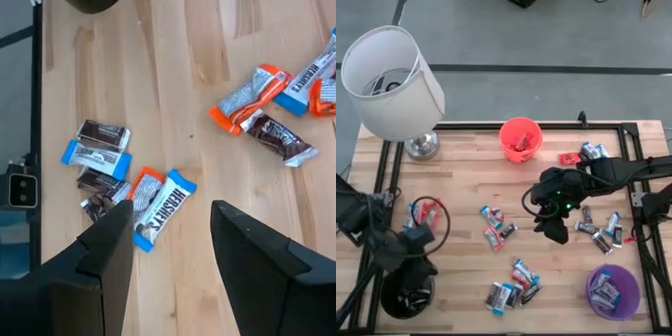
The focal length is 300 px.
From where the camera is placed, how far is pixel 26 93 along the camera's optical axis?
5.326 ft

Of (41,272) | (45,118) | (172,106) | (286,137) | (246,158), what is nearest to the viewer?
(41,272)

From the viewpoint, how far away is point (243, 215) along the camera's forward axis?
9.2cm

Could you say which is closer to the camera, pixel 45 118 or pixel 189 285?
pixel 189 285

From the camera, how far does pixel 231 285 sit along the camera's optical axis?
88 mm

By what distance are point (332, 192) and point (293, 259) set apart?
253 mm

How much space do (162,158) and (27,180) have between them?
184mm

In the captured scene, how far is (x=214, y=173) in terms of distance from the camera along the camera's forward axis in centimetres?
33.0

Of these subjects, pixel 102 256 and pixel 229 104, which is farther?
pixel 229 104

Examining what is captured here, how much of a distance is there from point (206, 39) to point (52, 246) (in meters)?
0.32

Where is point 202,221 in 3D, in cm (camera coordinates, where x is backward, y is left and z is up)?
(-32.5, -3.6, -5.7)

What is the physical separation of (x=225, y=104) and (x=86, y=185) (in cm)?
18.8

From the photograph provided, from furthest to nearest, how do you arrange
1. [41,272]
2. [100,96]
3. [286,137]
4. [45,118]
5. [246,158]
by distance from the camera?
[45,118]
[100,96]
[246,158]
[286,137]
[41,272]

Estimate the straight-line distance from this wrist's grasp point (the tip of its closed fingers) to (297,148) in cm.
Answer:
21.3

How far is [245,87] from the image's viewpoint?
321 mm

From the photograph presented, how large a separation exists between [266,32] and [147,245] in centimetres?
26.7

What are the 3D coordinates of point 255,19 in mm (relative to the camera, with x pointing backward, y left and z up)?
(-341, -97, 166)

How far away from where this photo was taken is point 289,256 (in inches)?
2.63

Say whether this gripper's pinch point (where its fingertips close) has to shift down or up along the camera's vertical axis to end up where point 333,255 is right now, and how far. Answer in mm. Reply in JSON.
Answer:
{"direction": "down", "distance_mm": 60}

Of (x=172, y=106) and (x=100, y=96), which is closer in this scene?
(x=172, y=106)

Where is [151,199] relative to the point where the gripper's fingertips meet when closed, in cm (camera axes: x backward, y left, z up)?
(-22.4, 2.3, -1.6)

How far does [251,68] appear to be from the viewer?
333 millimetres

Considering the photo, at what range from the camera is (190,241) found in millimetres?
327

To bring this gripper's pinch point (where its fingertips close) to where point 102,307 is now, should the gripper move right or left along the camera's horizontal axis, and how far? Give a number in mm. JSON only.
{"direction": "left", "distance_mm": 18}

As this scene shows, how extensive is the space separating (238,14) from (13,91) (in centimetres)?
165.1

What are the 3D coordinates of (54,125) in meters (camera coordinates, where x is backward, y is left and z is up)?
(-0.424, 0.162, 0.061)

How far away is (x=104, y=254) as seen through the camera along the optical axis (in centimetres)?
6.8
